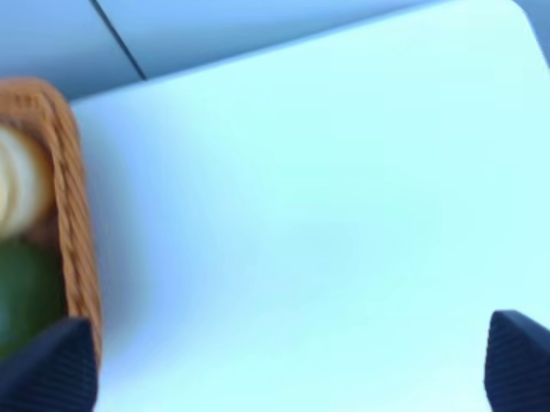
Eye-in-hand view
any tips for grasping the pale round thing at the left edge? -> grip gently from above, avoid hitting the rim
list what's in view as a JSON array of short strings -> ["brown basket", "pale rounded object", "dark green object", "white tabletop", "dark gripper fingers"]
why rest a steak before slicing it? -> so it keeps more of its juices
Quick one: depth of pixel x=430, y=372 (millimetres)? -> 317 millimetres.
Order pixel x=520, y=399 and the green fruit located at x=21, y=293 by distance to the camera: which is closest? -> Looks like pixel x=520, y=399.
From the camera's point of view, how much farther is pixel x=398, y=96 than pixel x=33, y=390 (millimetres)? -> My estimate is 265 millimetres.
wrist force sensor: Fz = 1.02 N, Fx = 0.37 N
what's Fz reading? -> 1.02 N
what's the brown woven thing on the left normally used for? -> holding and carrying items
